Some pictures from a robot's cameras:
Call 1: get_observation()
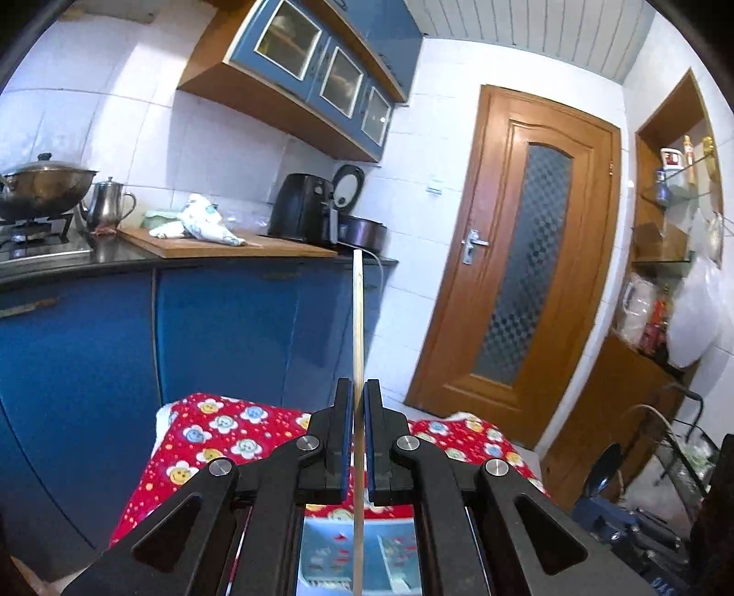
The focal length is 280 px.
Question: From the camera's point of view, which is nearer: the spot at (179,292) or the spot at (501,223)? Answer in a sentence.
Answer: It's the spot at (179,292).

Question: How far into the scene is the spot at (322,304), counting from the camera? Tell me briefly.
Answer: Somewhere near 1012 mm.

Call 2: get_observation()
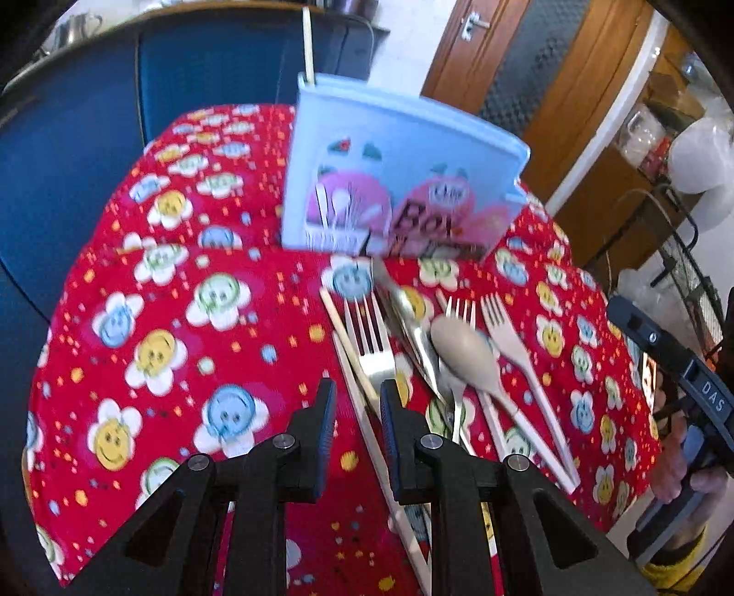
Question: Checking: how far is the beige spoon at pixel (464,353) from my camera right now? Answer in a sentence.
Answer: I'd say 161 mm.

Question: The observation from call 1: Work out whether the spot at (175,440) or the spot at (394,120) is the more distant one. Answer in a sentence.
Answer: The spot at (394,120) is the more distant one.

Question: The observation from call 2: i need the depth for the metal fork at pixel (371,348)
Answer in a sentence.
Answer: The depth is 164 mm.

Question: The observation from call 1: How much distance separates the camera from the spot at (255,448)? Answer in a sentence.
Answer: Its depth is about 337 mm.

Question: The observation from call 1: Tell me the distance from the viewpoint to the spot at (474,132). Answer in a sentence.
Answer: That's 1184 mm.

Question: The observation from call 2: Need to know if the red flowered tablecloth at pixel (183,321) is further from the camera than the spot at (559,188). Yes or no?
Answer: no

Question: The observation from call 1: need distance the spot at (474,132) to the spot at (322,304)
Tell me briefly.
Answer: Roughly 1198 mm in a straight line.

